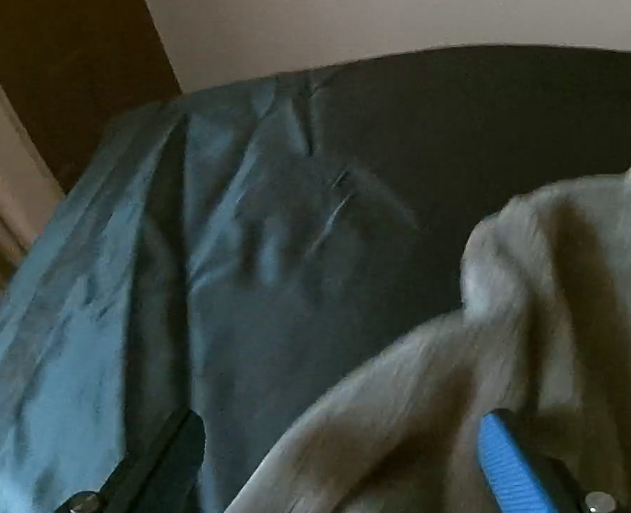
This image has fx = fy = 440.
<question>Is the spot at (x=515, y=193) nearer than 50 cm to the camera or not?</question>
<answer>Yes</answer>
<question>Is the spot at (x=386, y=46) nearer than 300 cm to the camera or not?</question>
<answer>Yes</answer>
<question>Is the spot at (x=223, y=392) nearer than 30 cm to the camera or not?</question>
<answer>Yes</answer>
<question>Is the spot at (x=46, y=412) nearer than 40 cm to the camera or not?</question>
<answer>Yes</answer>
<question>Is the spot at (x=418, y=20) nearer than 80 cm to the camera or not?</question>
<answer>No</answer>
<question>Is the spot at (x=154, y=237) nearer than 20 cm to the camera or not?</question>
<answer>No</answer>
